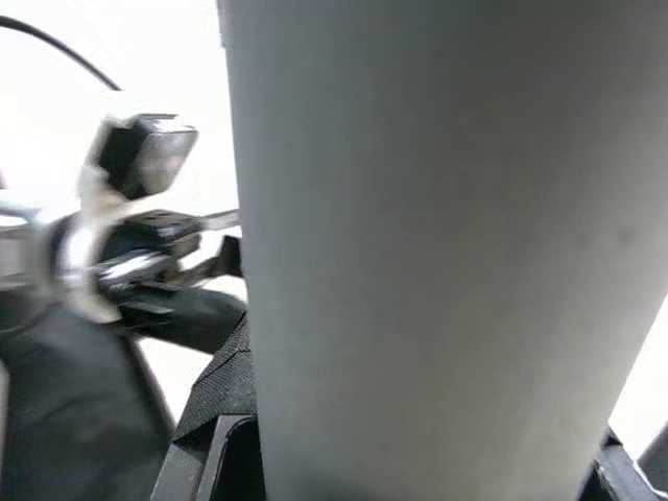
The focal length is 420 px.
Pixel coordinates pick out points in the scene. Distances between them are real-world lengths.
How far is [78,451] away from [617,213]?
0.28 meters

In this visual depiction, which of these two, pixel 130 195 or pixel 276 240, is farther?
pixel 130 195

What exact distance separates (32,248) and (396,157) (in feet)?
0.72

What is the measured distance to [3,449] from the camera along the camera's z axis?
0.742 feet

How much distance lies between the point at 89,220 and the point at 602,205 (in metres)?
0.21

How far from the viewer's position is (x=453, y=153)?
39 millimetres

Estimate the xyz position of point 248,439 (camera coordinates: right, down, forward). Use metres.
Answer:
(-0.013, 0.029, 0.062)

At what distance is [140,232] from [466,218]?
7.28 inches

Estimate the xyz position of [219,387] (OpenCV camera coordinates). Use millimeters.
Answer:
(-19, 23, 68)

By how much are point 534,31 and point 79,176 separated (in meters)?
0.20

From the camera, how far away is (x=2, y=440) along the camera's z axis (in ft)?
0.76

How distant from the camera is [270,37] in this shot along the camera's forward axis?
4.1 centimetres

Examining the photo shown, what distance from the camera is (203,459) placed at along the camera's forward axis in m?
0.06

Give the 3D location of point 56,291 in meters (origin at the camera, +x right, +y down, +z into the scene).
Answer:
(-0.141, 0.024, 0.212)

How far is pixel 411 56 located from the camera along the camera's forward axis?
0.121 ft

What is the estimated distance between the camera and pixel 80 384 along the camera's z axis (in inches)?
10.34

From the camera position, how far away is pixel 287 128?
0.04m

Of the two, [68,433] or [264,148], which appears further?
[68,433]

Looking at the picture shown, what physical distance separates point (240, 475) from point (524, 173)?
55 mm

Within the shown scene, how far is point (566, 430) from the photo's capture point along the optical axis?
5.6 cm
